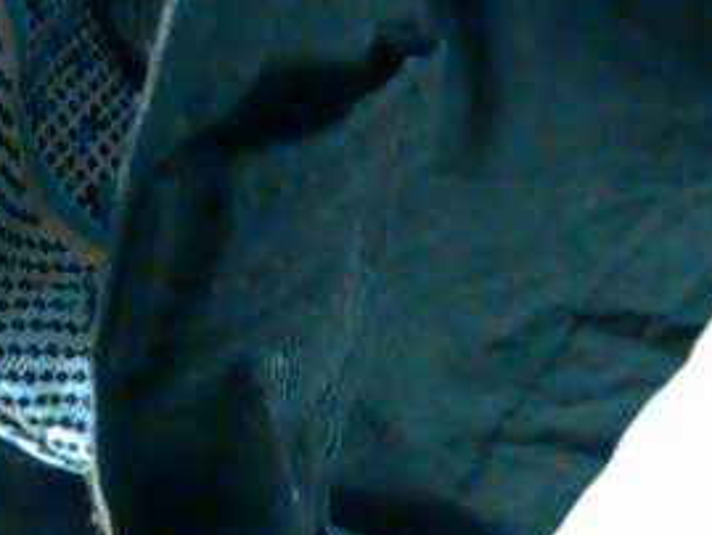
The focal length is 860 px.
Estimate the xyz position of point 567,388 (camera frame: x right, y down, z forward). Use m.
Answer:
(0.085, 0.049, 0.362)

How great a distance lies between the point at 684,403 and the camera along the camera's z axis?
1.252 ft

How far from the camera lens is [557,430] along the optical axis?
14.45 inches

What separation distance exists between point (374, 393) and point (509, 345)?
5.7 centimetres

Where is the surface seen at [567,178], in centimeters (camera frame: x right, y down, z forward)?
(7.7, -3.3, 32.8)

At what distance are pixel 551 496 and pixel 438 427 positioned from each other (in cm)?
6.2

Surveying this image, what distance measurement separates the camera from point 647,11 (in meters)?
0.32

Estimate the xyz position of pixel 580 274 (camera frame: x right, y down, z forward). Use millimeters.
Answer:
(86, 2, 346)

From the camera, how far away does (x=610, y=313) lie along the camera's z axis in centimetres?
35.6

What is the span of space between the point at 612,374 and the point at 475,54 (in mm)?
145

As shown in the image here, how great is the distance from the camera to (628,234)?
341 mm

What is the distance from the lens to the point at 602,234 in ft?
1.11

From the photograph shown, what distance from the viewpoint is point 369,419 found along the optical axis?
1.144ft

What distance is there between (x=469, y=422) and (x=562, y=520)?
66 mm

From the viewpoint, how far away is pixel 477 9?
305mm

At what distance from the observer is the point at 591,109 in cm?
32.2
